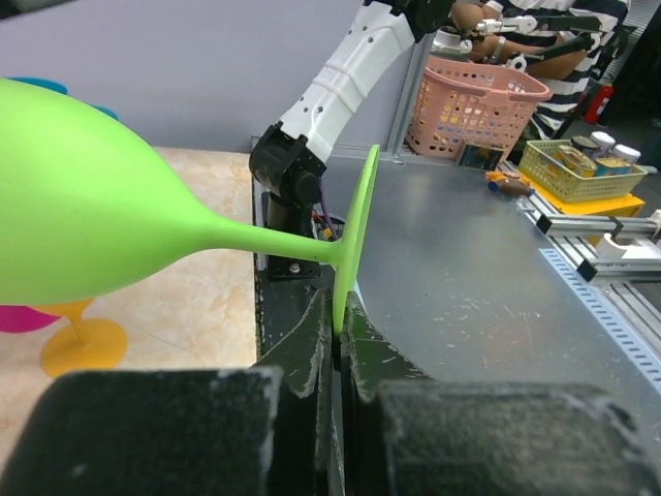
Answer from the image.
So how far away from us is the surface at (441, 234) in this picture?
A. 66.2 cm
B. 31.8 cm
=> A
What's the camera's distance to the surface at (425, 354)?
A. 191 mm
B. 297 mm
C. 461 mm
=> C
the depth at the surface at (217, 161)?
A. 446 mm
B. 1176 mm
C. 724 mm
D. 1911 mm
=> C
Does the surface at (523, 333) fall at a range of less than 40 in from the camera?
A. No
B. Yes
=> B
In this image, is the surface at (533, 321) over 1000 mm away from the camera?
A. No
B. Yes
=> A
